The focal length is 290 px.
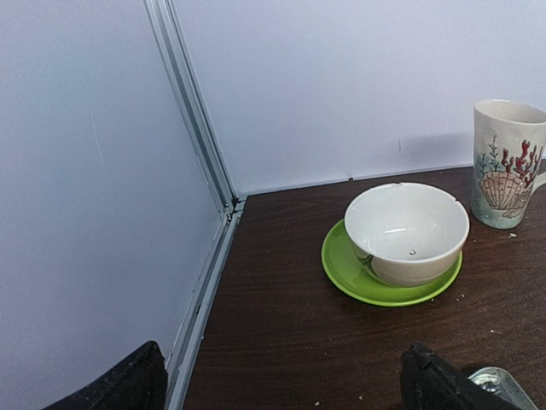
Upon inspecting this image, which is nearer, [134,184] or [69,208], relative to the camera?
[69,208]

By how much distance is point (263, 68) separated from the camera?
400 mm

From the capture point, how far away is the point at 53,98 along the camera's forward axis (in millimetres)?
180

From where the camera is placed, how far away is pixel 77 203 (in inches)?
8.13

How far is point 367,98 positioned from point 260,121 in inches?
6.86

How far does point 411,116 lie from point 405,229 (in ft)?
0.737

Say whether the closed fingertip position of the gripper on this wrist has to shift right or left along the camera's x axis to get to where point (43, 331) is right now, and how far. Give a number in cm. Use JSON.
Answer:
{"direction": "left", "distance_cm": 17.3}

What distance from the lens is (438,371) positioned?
0.068 metres

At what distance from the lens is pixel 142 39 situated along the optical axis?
12.24 inches

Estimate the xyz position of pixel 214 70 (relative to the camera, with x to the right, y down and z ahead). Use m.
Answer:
(-0.103, -0.225, 0.406)

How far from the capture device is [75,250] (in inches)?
7.77

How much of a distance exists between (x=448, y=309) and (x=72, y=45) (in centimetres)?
43.8

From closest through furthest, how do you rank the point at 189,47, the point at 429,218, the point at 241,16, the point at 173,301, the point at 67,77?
the point at 67,77, the point at 429,218, the point at 173,301, the point at 241,16, the point at 189,47

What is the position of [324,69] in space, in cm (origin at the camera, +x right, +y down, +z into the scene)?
(6.7, -21.6, 39.1)

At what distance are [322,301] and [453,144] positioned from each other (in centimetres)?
36.3

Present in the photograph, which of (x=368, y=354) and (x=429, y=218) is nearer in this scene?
(x=368, y=354)

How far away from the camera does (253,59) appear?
39.3 cm

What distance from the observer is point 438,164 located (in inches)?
17.68

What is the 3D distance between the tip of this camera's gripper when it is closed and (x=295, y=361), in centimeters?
15.3

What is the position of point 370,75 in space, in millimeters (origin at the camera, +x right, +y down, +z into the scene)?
(137, -209, 387)

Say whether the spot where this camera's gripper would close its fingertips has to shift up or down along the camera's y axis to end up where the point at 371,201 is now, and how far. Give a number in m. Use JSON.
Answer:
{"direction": "up", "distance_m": 0.066}

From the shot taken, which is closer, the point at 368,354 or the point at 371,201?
the point at 368,354

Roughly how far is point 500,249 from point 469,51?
0.308 m

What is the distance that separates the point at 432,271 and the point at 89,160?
32.0 centimetres

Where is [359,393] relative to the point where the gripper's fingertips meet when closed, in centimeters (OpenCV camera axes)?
(6.1, 8.7, 9.5)

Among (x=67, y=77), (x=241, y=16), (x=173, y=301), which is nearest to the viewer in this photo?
(x=67, y=77)

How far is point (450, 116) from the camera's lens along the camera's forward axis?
0.401 metres
